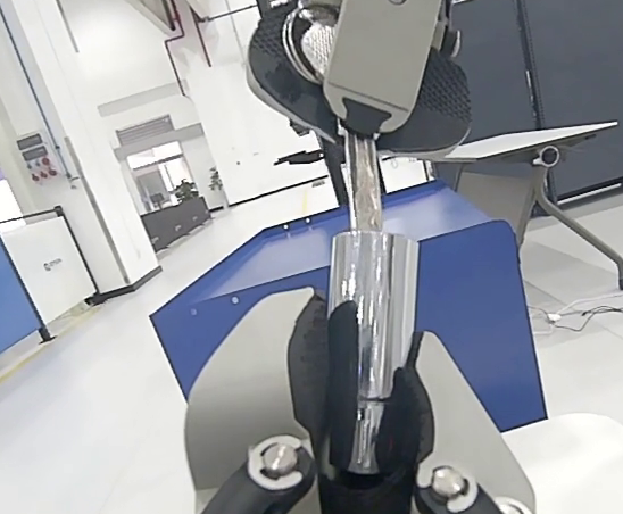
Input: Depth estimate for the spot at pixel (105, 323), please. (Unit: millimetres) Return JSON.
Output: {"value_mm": 5245}
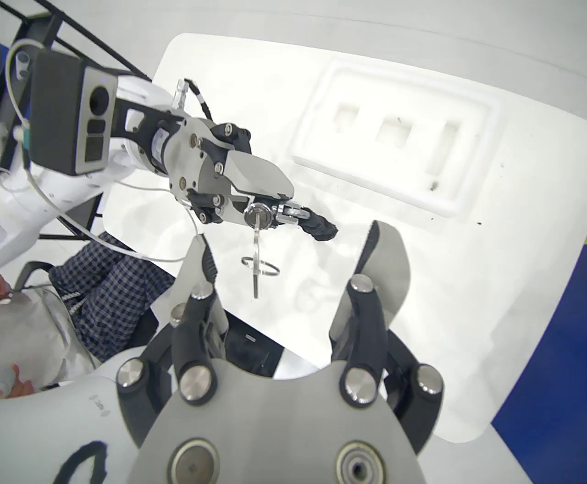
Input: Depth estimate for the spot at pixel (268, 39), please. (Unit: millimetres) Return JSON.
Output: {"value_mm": 1169}
